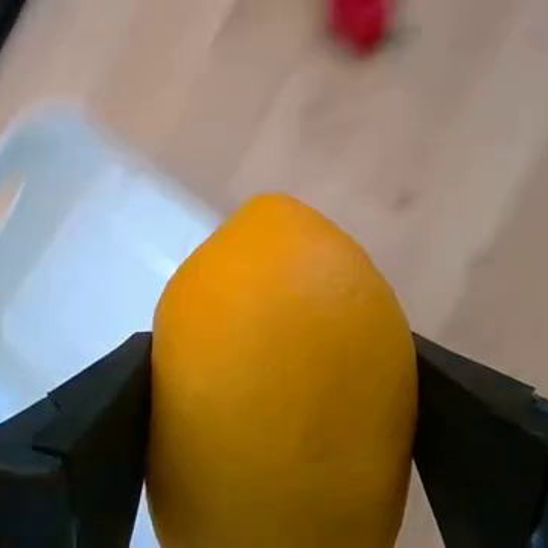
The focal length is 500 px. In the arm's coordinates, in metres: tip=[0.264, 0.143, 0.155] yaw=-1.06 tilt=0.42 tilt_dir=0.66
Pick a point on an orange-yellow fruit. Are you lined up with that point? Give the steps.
Orange-yellow fruit: at (282, 379)
Spot straight below the gripper: (276, 365)
Error right in the image ~ 0.000 m
Error up in the image ~ 0.001 m
Image right, in the arm's axes = (cos(yaw), sin(yaw)) = (cos(-1.06), sin(-1.06)) = (0.489, -0.872)
Image up, in the arm's axes = (-sin(yaw), cos(yaw)) = (0.872, 0.489)
Move = error right * image right + error up * image up = 0.000 * (0.489, -0.872) + 0.001 * (0.872, 0.489) = (0.001, 0.000) m
Goal = tip + move = (0.264, 0.143) + (0.001, 0.000) = (0.265, 0.143) m
Length of the move = sqrt(0.001**2 + 0.000**2) = 0.001 m
Lined up (within 0.02 m)? 0.001 < 0.02, so yes
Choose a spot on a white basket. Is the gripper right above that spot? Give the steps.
White basket: at (29, 289)
Spot straight below the gripper: (276, 365)
Error right in the image ~ -0.134 m
Error up in the image ~ 0.023 m
Image right, in the arm's axes = (cos(yaw), sin(yaw)) = (cos(-1.06), sin(-1.06)) = (0.489, -0.872)
Image up, in the arm's axes = (-sin(yaw), cos(yaw)) = (0.872, 0.489)
Move = error right * image right + error up * image up = -0.134 * (0.489, -0.872) + 0.023 * (0.872, 0.489) = (-0.045, 0.128) m
Goal = tip + move = (0.264, 0.143) + (-0.045, 0.128) = (0.219, 0.271) m
Length of the move = sqrt((-0.045)**2 + 0.128**2) = 0.136 m
Lined up (within 0.02 m)? 0.136 >= 0.02, so no
